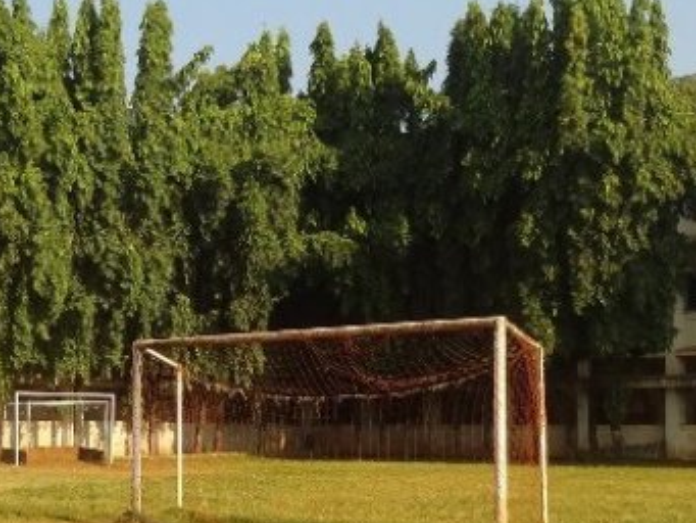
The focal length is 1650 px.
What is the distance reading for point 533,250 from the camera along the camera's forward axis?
139 feet

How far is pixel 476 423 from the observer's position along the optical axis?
46089 mm

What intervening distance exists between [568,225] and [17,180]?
13.8m

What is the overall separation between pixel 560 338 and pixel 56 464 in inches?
523

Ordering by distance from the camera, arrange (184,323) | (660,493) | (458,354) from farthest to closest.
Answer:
(184,323) → (458,354) → (660,493)

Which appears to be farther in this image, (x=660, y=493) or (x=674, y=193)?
(x=674, y=193)

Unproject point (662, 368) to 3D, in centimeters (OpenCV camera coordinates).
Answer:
(892, 306, 4811)

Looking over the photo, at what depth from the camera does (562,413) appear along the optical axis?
48.3 m

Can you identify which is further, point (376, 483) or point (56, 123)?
point (56, 123)

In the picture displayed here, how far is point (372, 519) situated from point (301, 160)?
2359cm

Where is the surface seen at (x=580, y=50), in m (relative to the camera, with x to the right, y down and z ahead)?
(5.81, -5.31, 42.19)

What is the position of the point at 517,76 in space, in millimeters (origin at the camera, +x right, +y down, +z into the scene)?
(4421, -4853, 43942)

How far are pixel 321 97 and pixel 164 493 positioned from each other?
22.7 m

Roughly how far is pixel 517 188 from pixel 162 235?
937 centimetres

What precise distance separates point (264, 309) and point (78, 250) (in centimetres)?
595

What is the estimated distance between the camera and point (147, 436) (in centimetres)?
4715

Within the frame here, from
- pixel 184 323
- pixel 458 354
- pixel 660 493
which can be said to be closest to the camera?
pixel 660 493

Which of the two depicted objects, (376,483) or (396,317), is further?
(396,317)

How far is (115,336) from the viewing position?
42.8 m

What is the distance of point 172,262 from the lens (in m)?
43.6

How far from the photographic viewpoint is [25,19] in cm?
4125

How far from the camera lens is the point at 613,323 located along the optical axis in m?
42.8

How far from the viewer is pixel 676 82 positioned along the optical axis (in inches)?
1783
